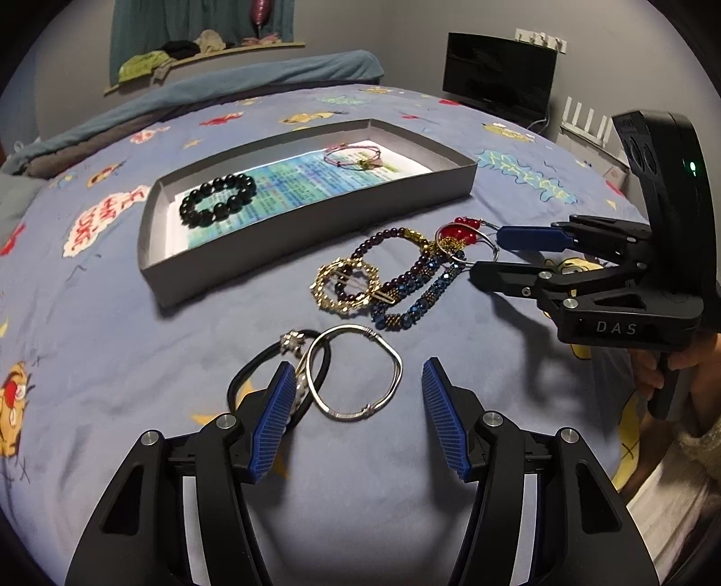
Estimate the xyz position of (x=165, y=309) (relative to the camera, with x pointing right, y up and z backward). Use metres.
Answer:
(-0.132, -0.007, -0.154)

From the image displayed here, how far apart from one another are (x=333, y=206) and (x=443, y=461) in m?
0.162

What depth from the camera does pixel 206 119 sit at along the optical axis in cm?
58.8

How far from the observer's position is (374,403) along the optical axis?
0.120 m

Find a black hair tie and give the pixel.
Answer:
(266,370)

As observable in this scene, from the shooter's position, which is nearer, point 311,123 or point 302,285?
point 302,285

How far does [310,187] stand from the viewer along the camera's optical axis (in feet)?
0.842

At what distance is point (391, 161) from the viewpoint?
30.2cm

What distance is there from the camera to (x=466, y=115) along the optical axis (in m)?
0.599

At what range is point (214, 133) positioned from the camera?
46.1 cm

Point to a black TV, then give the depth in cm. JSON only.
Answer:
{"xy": [500, 81], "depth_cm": 101.3}

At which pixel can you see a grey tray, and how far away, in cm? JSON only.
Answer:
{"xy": [311, 226], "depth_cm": 17.9}

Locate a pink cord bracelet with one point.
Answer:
(356,157)

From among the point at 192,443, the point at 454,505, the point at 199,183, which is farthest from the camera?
the point at 199,183

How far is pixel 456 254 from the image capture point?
0.585ft

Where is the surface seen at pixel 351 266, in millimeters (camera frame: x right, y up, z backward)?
(-6, 19, -171)

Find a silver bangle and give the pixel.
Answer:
(361, 372)

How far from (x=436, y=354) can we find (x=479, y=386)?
28mm

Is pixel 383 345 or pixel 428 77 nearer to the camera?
pixel 383 345

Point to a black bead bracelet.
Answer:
[217, 201]

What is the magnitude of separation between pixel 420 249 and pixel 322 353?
0.098 meters

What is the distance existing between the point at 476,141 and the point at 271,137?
0.352m

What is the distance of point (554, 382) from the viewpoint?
12.3 cm
